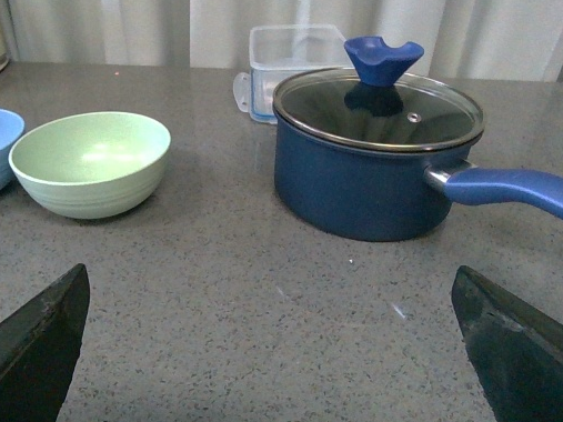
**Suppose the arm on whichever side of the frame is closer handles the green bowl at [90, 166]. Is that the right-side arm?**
no

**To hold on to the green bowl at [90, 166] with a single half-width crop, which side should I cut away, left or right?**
right

